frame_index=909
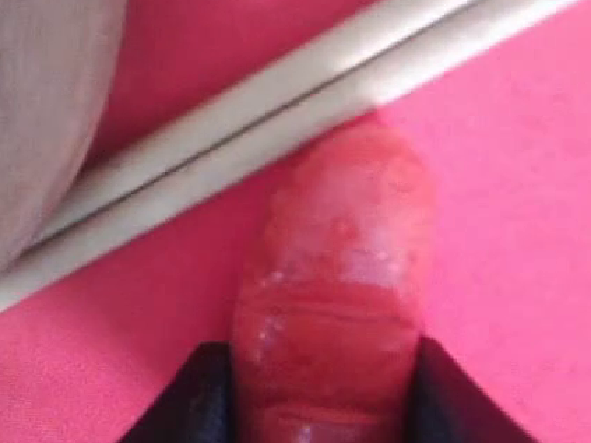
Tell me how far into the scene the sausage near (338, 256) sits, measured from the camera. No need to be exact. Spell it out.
nine centimetres
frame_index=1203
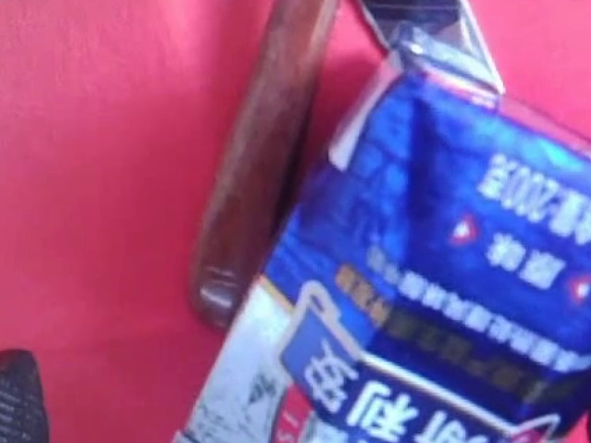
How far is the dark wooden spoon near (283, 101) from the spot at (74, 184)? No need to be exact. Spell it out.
five centimetres
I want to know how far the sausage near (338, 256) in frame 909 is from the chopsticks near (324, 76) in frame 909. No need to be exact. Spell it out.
three centimetres
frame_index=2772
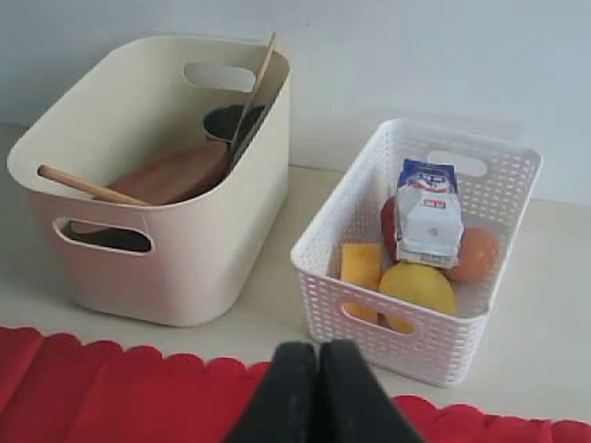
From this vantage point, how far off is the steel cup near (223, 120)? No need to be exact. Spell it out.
sixty-six centimetres
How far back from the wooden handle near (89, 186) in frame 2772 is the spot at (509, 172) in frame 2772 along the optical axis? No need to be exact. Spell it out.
seventeen centimetres
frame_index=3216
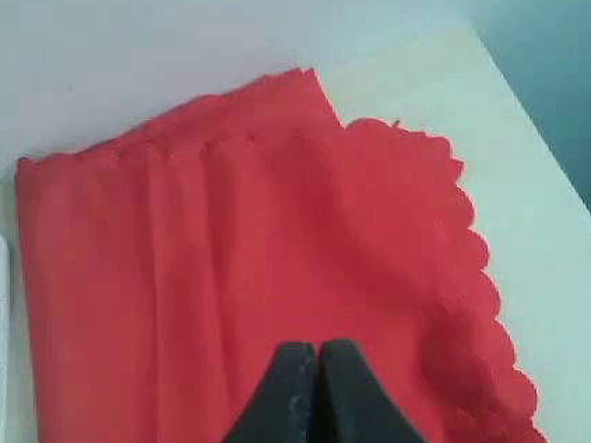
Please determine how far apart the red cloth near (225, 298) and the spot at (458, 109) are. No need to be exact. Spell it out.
twenty-four centimetres
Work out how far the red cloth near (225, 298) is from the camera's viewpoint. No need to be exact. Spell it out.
fifty centimetres
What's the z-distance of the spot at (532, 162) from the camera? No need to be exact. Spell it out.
fifty-three centimetres
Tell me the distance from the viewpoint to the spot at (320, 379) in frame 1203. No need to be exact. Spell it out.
nine centimetres
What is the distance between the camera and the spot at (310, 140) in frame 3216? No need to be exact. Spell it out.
fifty-three centimetres
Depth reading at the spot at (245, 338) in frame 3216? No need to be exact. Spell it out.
forty-eight centimetres
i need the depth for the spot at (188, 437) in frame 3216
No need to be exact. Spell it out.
forty-six centimetres
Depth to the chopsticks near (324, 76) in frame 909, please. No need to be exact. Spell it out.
eleven centimetres
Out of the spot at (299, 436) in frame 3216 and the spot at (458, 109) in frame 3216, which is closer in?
the spot at (299, 436) in frame 3216
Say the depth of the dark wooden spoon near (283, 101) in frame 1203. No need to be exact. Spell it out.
twelve centimetres
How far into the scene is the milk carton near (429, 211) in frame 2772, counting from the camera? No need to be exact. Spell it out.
fifty-three centimetres
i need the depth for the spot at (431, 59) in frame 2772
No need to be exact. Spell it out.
sixty-one centimetres
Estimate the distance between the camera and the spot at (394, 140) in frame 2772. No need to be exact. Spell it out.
sixty-four centimetres
